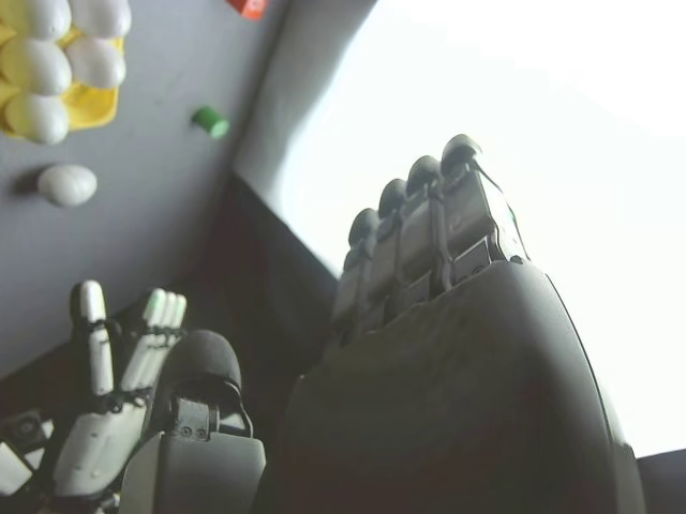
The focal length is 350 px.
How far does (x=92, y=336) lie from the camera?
0.265m

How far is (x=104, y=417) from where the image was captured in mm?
264

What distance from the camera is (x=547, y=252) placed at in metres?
0.465

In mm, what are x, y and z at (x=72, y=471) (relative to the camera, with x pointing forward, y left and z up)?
(255, 219, -155)

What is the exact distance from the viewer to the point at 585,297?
0.444 meters

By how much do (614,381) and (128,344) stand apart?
1.792ft

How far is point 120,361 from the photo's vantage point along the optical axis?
0.952 feet

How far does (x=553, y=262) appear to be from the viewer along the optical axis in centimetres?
46.4

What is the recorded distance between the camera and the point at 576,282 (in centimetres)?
44.7

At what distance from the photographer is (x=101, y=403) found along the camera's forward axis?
10.48 inches

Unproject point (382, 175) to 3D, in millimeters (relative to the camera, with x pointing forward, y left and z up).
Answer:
(585, -32, 154)

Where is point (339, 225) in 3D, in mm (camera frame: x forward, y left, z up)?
(659, 45, 78)

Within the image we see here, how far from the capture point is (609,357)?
0.435 m
